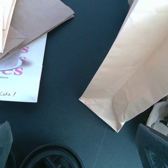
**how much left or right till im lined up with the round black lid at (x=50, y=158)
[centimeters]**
Just about 3.0 cm left.

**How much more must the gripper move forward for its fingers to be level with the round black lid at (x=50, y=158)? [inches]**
Still 1.7 in.

